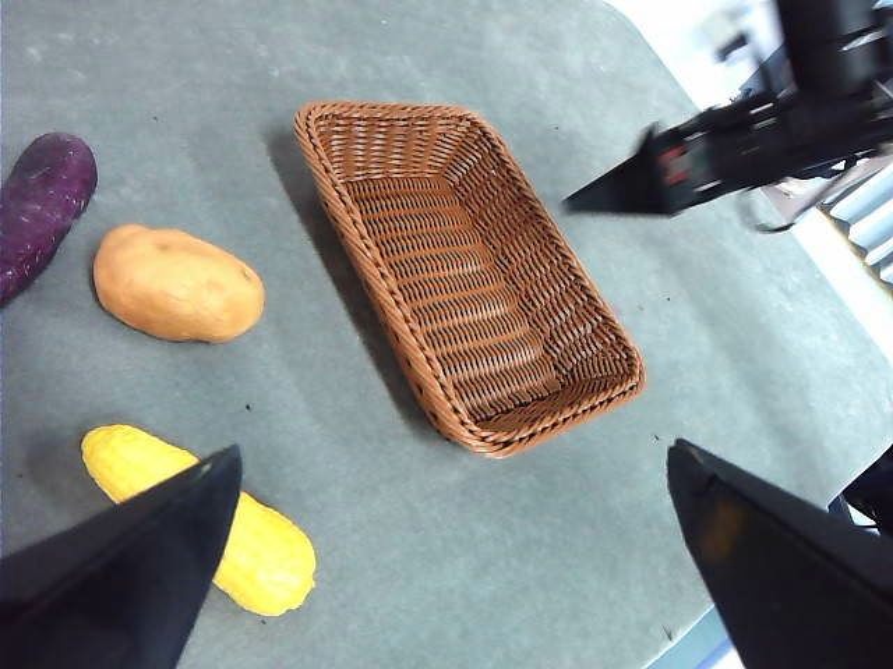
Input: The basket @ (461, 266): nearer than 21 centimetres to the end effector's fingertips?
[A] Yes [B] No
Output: B
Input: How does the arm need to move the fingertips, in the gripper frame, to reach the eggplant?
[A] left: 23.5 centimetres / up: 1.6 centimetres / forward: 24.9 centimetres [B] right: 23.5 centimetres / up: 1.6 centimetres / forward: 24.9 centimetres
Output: A
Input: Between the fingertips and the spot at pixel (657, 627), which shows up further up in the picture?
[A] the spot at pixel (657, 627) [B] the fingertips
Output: B
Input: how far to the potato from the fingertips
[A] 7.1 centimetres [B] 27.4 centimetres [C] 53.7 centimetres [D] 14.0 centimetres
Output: B
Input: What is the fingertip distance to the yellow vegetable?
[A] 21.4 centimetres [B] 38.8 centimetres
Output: A
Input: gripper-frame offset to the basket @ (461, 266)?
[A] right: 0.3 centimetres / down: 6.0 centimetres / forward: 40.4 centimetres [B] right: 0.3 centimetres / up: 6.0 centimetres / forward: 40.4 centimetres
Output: A
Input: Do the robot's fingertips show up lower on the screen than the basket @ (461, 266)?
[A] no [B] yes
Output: B
